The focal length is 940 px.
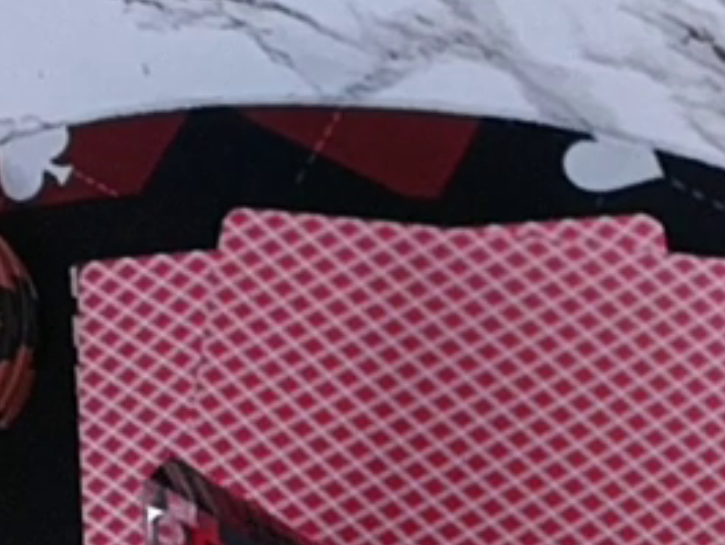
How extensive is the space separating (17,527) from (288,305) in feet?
0.174

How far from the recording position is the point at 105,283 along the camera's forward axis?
140mm

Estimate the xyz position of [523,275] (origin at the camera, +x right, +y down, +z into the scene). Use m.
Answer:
(0.023, 0.000, 0.135)

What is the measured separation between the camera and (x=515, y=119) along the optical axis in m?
0.142

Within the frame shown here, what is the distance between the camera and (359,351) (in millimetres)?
134

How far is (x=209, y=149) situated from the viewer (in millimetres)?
144

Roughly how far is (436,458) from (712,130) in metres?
0.068

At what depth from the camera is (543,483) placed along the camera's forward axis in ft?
0.417

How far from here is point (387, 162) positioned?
0.142m

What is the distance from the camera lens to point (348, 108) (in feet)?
0.475

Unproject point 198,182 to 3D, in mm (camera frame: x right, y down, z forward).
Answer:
(-25, -14, 143)

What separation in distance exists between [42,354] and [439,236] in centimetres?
6.3

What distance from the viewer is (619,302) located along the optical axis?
0.436 ft

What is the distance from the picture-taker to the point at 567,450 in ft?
0.420

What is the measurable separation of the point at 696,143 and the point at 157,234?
8.5 cm

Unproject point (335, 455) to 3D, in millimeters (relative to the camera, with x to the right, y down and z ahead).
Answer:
(-4, 26, 131)

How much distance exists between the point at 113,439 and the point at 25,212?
39 millimetres
